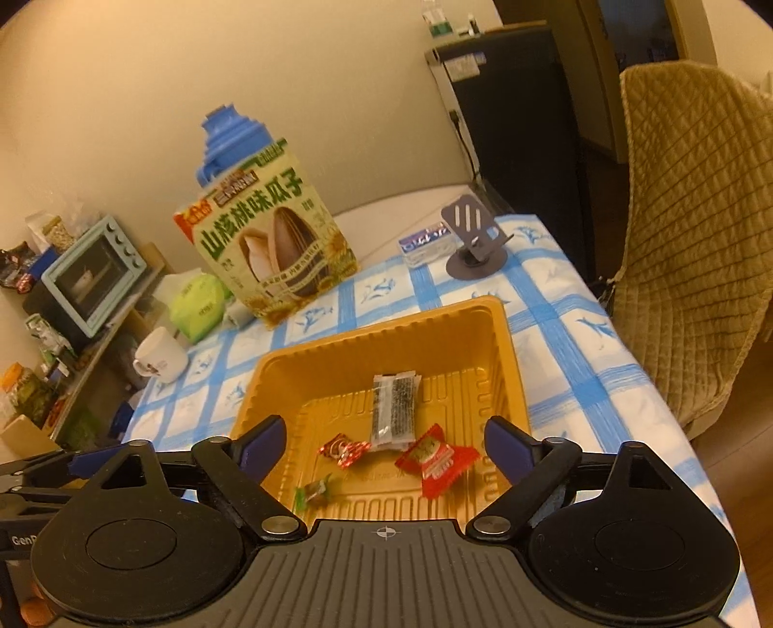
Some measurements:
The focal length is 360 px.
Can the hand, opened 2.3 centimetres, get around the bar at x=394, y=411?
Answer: no
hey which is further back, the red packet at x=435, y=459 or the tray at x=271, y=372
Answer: tray
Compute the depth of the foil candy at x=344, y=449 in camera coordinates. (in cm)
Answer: 32.0
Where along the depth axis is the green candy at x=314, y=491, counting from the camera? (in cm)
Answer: 30.7
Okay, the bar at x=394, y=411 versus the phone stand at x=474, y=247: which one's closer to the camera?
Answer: bar
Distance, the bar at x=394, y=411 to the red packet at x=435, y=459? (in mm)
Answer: 78
